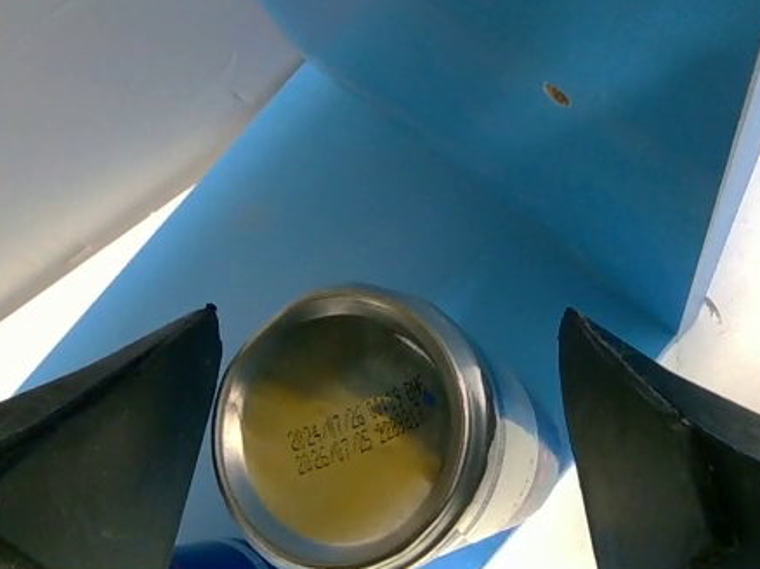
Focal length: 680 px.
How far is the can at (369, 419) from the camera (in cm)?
12.2
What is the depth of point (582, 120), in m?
0.14
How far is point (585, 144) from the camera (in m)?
0.15
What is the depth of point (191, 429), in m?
0.13
